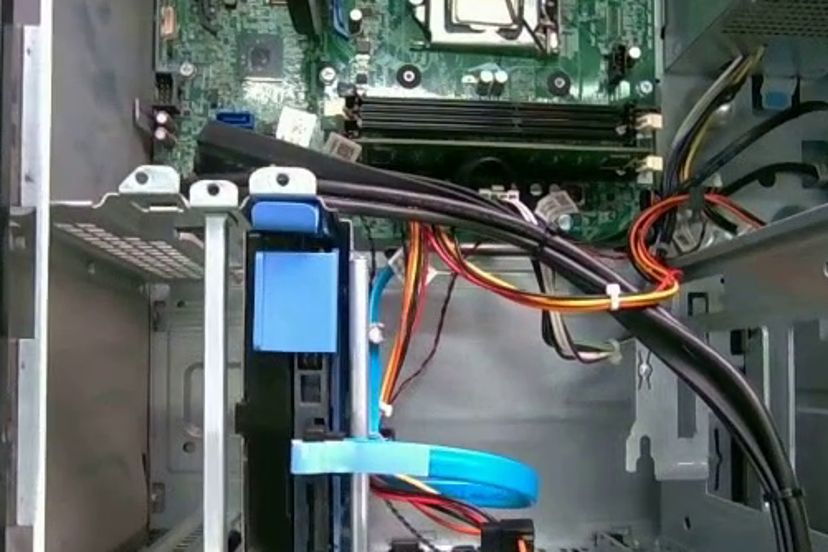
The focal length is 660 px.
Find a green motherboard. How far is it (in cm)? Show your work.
Position in the image: (233, 55)
Endpoints: (156, 63), (655, 63)
Size in pixels = 655 - 156 = 499 px
True size ≈ 24.6 cm
Depth = focal length · true size / size in pixels = 660 · 24.6 / 499 = 32.5 cm
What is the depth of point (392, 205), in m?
0.247
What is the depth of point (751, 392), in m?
0.214
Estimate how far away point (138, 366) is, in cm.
30.0
